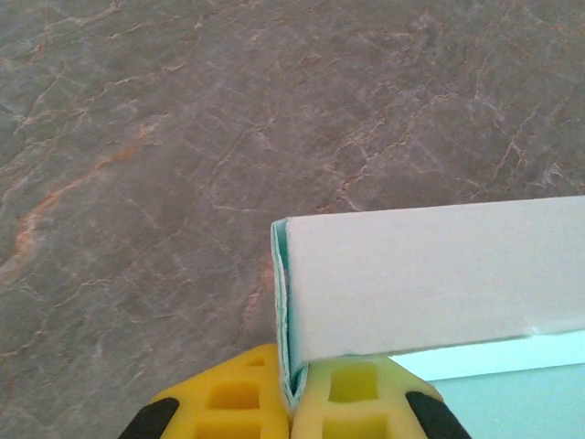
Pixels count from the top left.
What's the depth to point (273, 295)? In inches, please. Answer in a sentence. Relative to the camera, point (273, 295) sits at a depth of 7 in.
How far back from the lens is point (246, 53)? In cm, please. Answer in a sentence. Measured from the camera, point (246, 53) is 24 cm away.
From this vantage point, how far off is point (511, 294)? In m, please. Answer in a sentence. The distance from the camera to point (511, 294) is 0.08 m.
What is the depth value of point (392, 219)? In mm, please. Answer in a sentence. From the viewpoint of this photo, point (392, 219) is 90 mm away.
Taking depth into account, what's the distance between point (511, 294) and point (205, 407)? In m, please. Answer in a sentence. The vector from point (511, 294) to point (205, 407) has a length of 0.07 m.
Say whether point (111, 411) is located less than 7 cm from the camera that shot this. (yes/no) No
